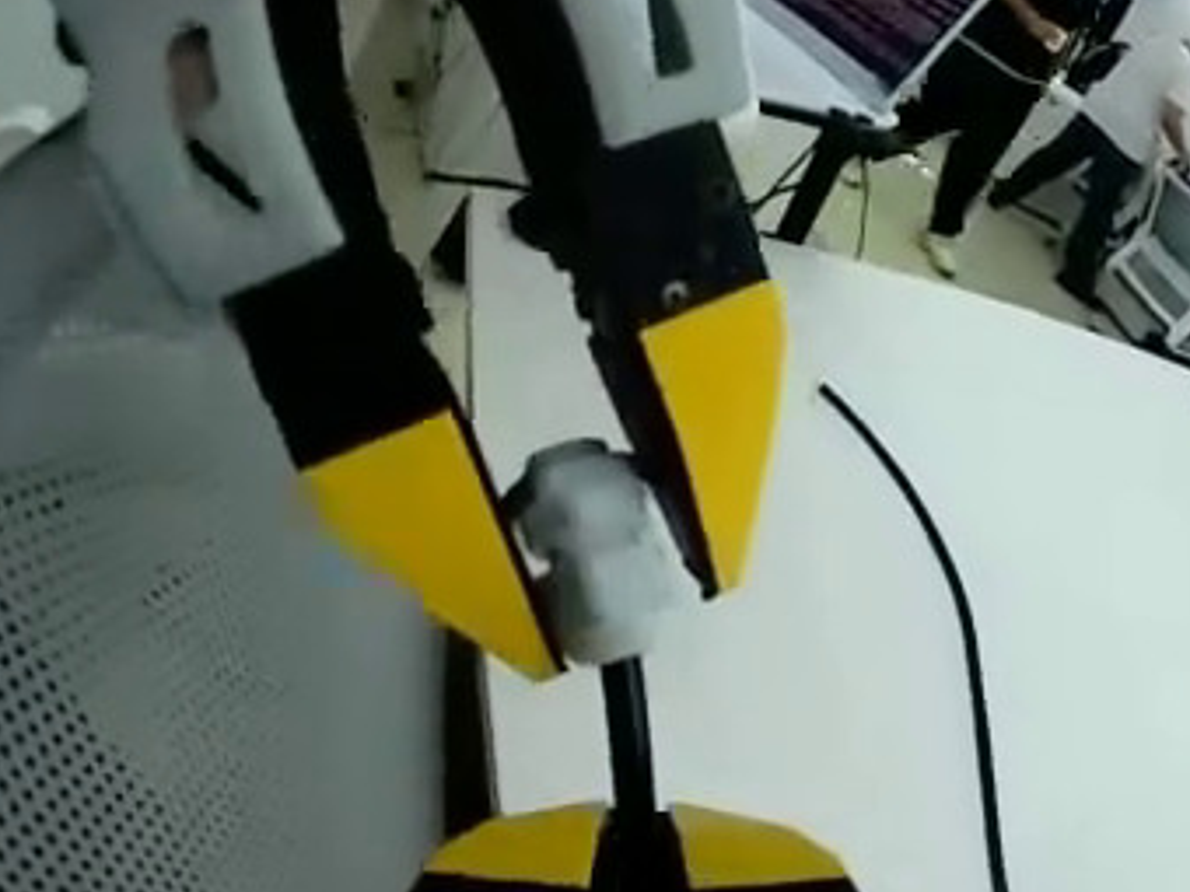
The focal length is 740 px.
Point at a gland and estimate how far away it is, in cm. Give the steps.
Position in the image: (586, 554)
Opposite edges: (554, 444), (639, 651)
Span in pixels = sqrt((639 - 554)^2 + (651 - 444)^2) = 224 px
True span ≈ 3.1 cm
Depth = focal length * true span / span in pixels = 740 * 3.1 / 224 = 10.2 cm
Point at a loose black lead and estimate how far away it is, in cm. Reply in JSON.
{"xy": [964, 620], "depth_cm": 40.5}
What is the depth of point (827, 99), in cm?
50.0
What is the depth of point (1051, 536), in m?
0.493
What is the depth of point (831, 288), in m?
0.604
